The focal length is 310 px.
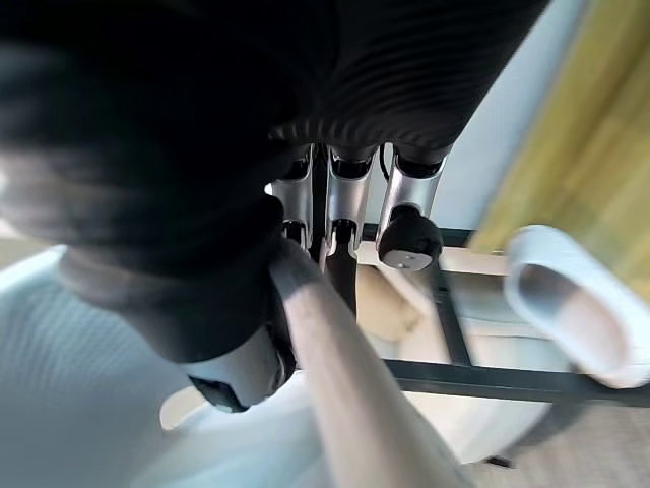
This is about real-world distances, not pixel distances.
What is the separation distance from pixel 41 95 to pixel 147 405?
0.13m

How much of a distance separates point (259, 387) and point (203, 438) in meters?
0.07

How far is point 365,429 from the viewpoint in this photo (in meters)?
0.05

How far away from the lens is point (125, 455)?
126 mm

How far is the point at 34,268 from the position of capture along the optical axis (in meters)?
0.10

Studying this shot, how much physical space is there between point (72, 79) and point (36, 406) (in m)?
0.13

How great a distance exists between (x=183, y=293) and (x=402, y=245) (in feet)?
0.29

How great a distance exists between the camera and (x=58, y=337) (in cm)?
10.9

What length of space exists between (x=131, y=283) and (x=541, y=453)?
1217 millimetres

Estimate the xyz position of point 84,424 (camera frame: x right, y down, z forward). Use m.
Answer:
(-0.090, 0.065, 0.117)

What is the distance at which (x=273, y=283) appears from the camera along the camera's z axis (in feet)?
0.23

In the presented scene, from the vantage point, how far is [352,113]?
6.5cm

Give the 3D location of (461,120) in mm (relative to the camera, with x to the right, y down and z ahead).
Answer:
(34, -32, 73)

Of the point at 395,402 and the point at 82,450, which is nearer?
the point at 395,402

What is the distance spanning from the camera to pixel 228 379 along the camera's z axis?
0.07m

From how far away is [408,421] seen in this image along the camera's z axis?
5.3 cm

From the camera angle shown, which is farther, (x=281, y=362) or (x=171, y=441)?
(x=171, y=441)

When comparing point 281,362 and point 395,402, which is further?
point 281,362

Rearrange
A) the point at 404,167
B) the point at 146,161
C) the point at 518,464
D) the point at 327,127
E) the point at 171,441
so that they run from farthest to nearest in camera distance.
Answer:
the point at 518,464, the point at 171,441, the point at 404,167, the point at 327,127, the point at 146,161

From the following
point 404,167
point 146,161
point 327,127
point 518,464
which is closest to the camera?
point 146,161

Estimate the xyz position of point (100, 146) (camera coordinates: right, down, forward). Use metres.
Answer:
(-0.028, -0.014, 0.039)

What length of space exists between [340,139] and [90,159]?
2.01 inches

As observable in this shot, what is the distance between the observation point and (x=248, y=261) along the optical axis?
60 millimetres
